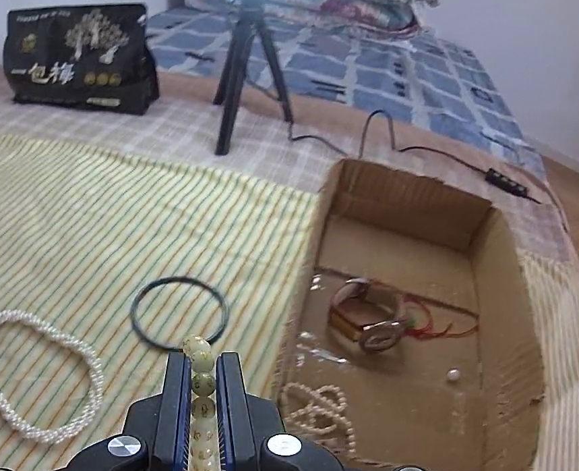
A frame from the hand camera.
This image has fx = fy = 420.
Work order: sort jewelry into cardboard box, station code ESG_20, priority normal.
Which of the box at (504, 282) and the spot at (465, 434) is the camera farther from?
the box at (504, 282)
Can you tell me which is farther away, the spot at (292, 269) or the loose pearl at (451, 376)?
the spot at (292, 269)
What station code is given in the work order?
ESG_20
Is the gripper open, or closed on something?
Closed on a beaded strand
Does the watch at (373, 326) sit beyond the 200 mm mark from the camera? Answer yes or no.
yes
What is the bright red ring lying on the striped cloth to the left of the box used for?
The ring lying on the striped cloth there is dark, not bright red, and its use isn't shown.
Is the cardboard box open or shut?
Open
